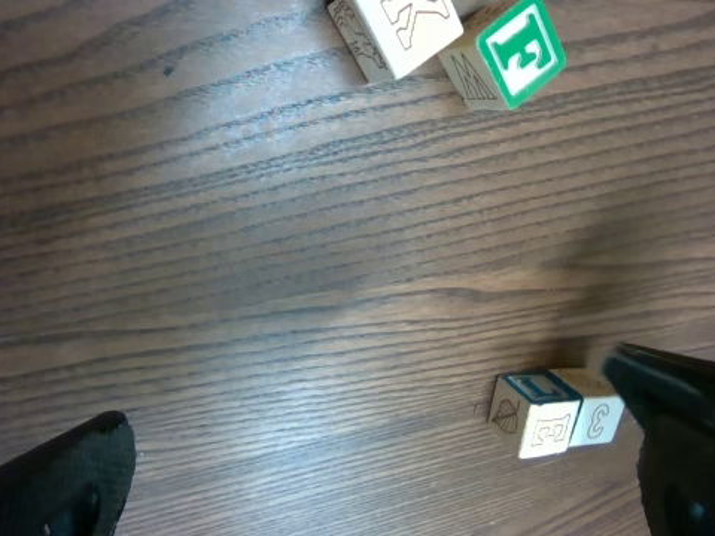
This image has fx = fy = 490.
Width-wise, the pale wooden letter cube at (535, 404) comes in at four centimetres.
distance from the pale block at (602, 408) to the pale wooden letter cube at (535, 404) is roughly four centimetres
